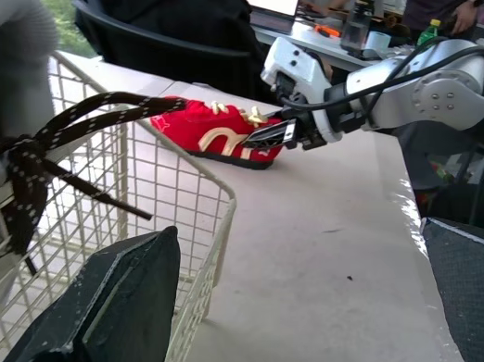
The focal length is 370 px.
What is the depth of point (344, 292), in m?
0.323
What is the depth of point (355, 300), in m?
0.317
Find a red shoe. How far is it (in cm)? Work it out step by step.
Location: (210, 131)
Endpoints: (210, 158), (222, 105)
Apparent size = sqrt((222 - 210)^2 + (158 - 105)^2) = 54 px
Real size: about 6.5 cm
Depth = focal length * real size / apparent size = 370 * 6.5 / 54 = 44.5 cm
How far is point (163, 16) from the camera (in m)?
0.714
